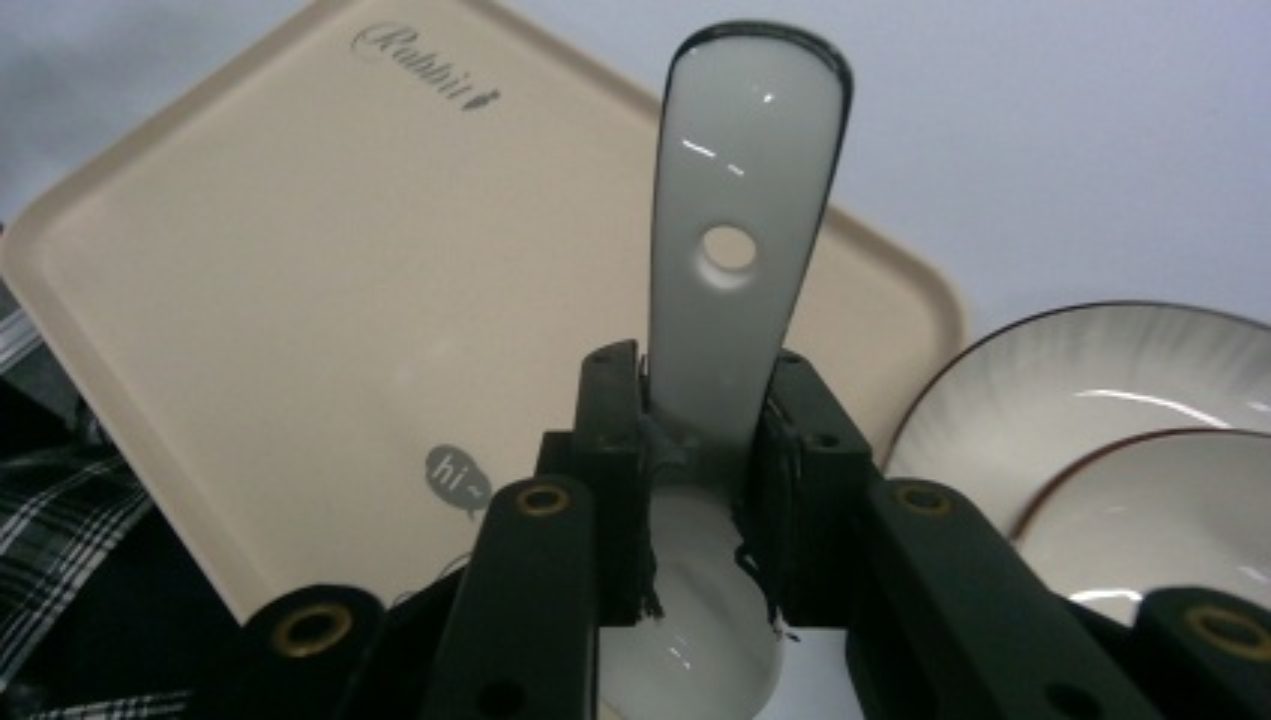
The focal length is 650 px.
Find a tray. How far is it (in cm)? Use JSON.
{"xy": [325, 280], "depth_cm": 29.0}
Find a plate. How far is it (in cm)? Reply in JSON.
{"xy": [1101, 373], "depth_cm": 22.4}
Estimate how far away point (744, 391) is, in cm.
8.5
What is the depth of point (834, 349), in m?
0.25
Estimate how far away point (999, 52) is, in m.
0.30
